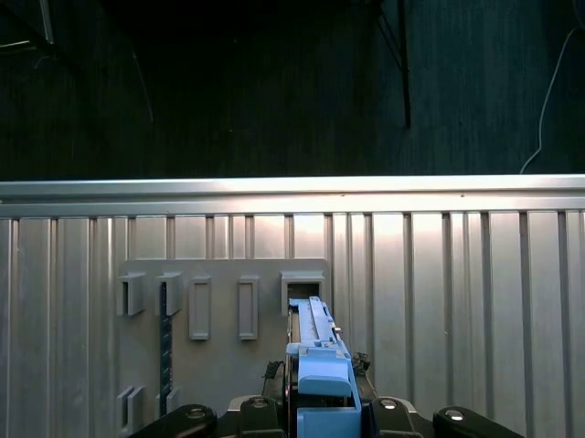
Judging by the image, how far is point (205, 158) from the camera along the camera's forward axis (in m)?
1.151

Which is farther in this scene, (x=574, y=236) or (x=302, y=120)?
(x=302, y=120)

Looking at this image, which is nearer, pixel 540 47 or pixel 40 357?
pixel 40 357

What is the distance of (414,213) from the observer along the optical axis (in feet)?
1.196

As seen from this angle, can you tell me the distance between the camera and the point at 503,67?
45.48 inches

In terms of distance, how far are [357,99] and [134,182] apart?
0.937 meters

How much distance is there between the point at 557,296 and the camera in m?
0.362

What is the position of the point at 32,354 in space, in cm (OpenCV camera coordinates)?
(-26.0, 13.2, 35.7)

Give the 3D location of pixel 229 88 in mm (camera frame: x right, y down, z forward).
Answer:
(-201, -434, 1156)

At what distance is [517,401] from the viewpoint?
359mm

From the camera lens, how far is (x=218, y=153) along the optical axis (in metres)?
1.150

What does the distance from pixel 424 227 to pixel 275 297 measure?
165 mm

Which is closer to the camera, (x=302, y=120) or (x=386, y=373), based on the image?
(x=386, y=373)

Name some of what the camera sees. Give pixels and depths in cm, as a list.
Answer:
- disk (319, 350): 14.3 cm
- fixture plate (229, 366): 34.7 cm

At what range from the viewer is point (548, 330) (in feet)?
1.184

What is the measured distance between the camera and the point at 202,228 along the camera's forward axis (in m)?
0.361

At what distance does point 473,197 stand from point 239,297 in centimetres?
25.3

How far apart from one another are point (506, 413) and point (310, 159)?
89.2cm
